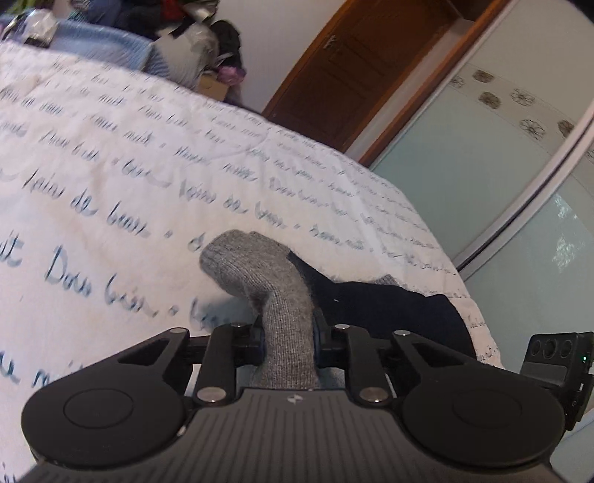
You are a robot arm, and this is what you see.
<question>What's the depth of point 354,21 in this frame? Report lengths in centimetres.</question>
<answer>162.2</answer>
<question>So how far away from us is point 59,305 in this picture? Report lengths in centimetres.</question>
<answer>11.4</answer>
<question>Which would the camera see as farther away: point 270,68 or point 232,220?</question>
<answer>point 270,68</answer>
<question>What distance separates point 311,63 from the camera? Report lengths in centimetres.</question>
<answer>186.4</answer>
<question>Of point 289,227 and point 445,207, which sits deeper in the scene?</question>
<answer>point 445,207</answer>
